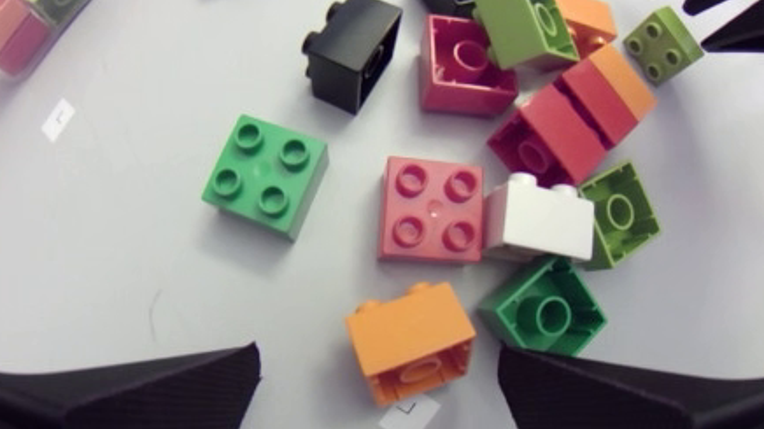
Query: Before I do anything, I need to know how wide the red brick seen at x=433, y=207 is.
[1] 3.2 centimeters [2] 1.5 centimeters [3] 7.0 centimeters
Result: 1
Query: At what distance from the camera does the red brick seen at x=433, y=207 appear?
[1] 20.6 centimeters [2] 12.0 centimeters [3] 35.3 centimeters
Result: 2
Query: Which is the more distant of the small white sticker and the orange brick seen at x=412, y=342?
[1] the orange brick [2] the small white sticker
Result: 2
